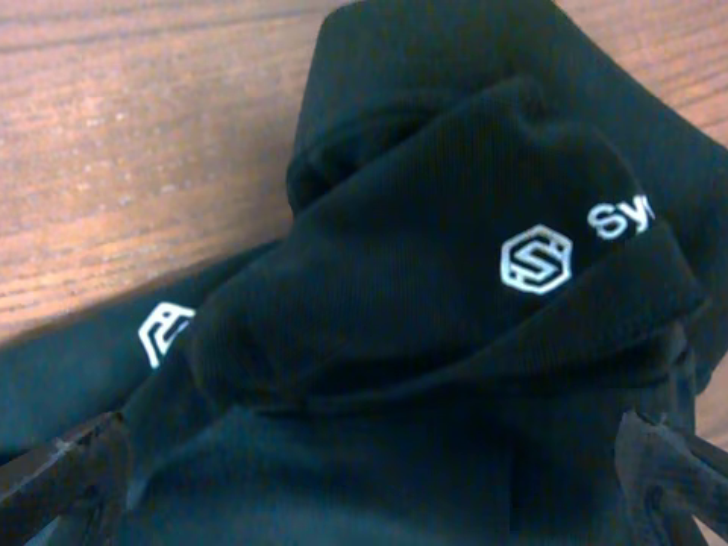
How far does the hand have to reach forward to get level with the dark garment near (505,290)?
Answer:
0.065 m
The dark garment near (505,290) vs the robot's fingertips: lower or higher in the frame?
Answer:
Higher
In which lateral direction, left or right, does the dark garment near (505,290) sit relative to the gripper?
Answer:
Right
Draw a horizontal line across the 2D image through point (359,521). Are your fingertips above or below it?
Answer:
Above
